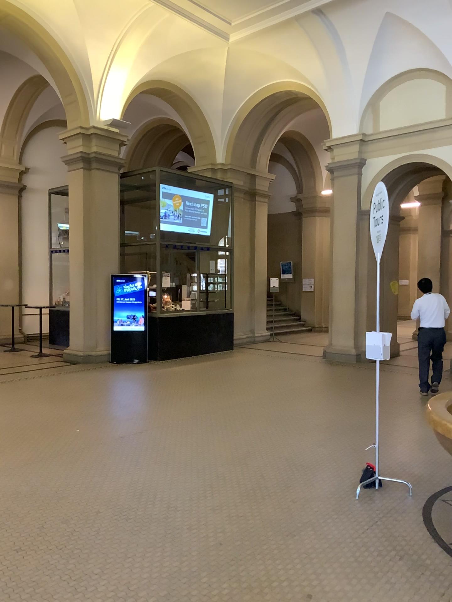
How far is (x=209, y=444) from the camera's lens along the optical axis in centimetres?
499

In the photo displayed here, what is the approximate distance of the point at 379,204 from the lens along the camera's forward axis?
4.14m

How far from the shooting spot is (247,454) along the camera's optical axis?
473cm

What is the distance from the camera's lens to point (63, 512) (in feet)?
11.7

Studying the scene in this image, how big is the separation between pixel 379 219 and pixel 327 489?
2233 millimetres

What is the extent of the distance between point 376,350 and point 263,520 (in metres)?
1.53

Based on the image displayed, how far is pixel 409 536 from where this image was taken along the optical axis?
327 centimetres

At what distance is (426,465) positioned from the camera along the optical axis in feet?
14.6

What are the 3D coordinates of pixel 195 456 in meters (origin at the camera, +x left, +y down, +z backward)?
(0.28, 1.51, -4.68)

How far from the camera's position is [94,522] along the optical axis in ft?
11.3

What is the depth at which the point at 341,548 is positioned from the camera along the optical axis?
10.2 feet

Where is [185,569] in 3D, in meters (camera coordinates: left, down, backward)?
(0.22, 1.58, -2.88)

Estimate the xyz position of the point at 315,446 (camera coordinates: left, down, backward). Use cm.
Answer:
(-88, 149, -488)

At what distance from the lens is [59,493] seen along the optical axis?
152 inches
